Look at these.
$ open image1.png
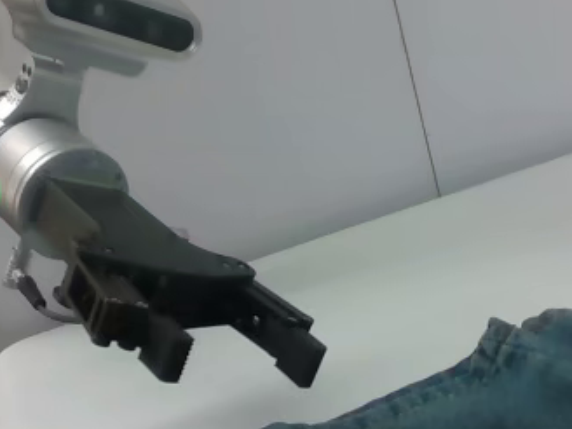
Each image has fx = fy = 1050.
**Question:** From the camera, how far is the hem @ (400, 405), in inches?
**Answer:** 21.8 inches

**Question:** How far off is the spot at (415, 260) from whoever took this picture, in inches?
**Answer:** 30.8 inches

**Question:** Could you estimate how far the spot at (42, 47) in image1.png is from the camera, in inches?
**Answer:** 21.5 inches

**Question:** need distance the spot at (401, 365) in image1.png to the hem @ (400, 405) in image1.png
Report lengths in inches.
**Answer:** 2.6 inches

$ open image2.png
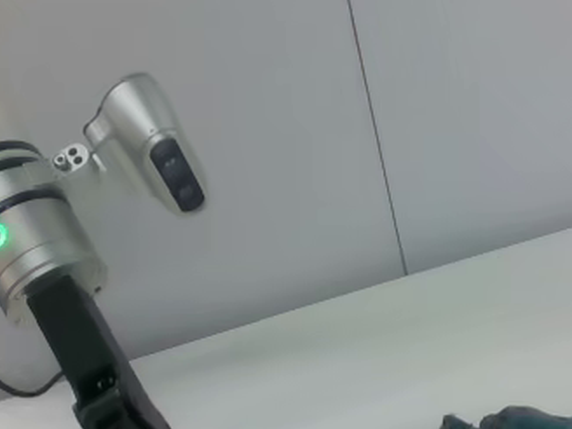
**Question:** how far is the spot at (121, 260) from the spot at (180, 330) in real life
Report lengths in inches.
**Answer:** 3.1 inches

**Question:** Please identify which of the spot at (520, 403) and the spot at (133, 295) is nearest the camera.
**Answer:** the spot at (520, 403)

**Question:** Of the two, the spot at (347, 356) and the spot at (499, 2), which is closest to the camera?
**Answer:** the spot at (347, 356)

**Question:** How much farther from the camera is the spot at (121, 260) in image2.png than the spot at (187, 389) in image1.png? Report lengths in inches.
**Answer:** 7.8 inches

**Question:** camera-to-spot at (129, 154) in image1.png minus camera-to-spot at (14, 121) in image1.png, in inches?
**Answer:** 12.6 inches

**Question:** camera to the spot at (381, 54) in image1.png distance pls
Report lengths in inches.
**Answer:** 35.5 inches

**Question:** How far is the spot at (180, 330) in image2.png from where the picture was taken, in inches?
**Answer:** 35.1 inches

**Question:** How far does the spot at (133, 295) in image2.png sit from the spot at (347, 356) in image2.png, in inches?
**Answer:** 8.5 inches

